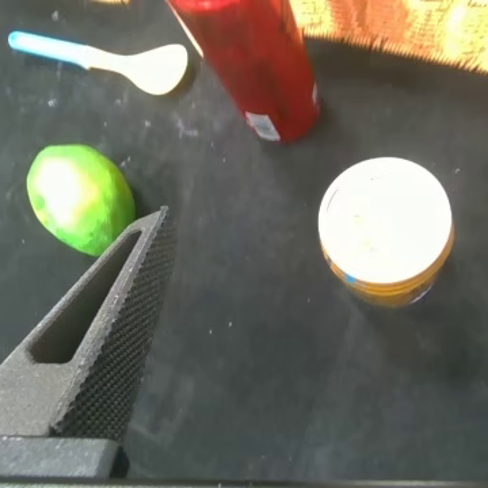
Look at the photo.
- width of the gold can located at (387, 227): 6.3 centimetres.
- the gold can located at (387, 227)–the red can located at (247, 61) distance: 11.5 centimetres.
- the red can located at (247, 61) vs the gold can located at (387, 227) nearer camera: The gold can.
